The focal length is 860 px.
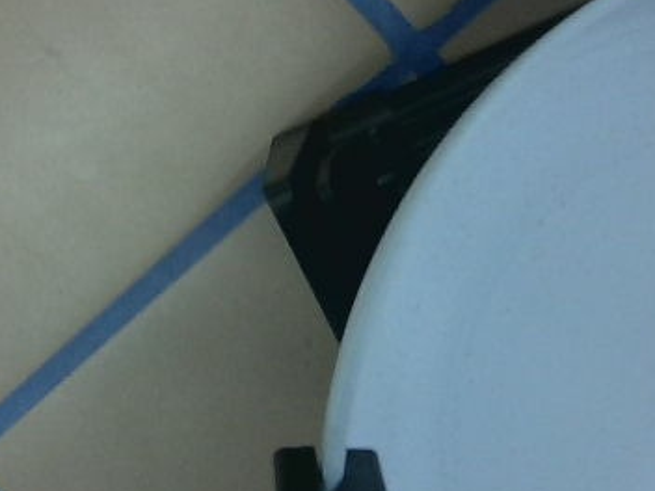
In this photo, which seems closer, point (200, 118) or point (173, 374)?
point (200, 118)

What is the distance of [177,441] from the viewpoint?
1.084ft

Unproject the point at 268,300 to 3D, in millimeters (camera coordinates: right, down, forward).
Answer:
(-21, 20, 313)

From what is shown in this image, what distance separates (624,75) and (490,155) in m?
0.04

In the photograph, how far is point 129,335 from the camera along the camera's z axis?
0.32 m

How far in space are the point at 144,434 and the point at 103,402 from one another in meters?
0.02

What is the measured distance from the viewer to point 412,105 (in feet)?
0.81

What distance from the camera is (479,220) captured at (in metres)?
0.20

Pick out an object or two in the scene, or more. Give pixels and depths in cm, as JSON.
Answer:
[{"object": "plate", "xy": [626, 341], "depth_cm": 21.8}]

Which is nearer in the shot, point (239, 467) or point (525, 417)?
point (525, 417)

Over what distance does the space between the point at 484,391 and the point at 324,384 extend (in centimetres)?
12.0

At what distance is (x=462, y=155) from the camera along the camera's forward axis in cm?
19.2

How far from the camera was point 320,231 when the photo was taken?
0.24m

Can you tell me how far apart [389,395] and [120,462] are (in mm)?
171

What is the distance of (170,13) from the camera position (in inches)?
11.05

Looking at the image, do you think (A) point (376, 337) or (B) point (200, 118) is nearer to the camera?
(A) point (376, 337)

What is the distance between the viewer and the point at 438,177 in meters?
0.19

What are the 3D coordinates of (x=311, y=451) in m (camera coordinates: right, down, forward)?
(-0.003, 0.037, 0.159)
